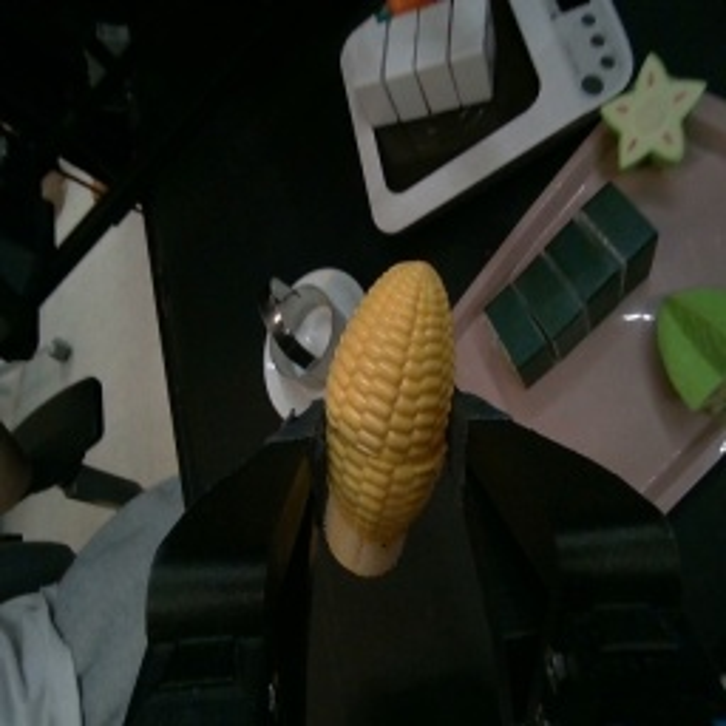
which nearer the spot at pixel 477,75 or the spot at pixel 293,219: spot at pixel 477,75
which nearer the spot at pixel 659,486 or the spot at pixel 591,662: spot at pixel 591,662
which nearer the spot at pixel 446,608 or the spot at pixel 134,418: spot at pixel 446,608
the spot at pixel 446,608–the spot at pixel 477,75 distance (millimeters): 292
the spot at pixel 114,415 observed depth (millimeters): 1735
